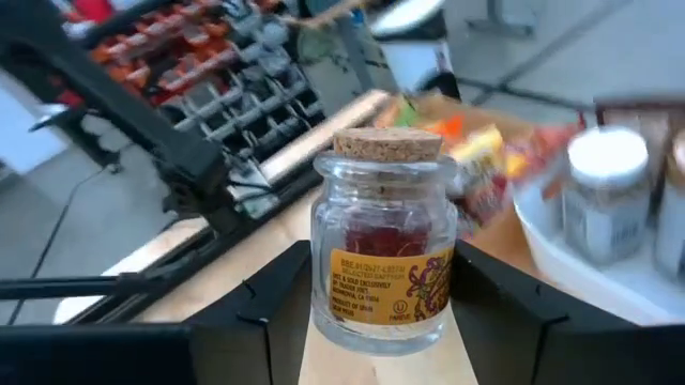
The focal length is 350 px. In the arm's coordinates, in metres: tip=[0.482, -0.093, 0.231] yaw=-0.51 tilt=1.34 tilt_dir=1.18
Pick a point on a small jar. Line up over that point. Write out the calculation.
Small jar: at (605, 213)
Going straight down, the gripper lands at: (377, 254)
Gap right in the image ≈ 0.129 m
Gap up in the image ≈ 0.121 m
Image right, in the arm's axes = (cos(yaw), sin(yaw)) = (cos(-0.51), sin(-0.51)) = (0.873, -0.488)
Image up, in the arm's axes = (-sin(yaw), cos(yaw)) = (0.488, 0.873)
Move = gap right × image right + gap up × image up = 0.129 × (0.873, -0.488) + 0.121 × (0.488, 0.873) = (0.172, 0.043) m
Goal = tip + move = (0.482, -0.093) + (0.172, 0.043) = (0.654, -0.050) m
Length of the move = √(0.172² + 0.043²) = 0.177 m
Lined up before the move (within 0.02 m)? 0.177 ≥ 0.02, so no
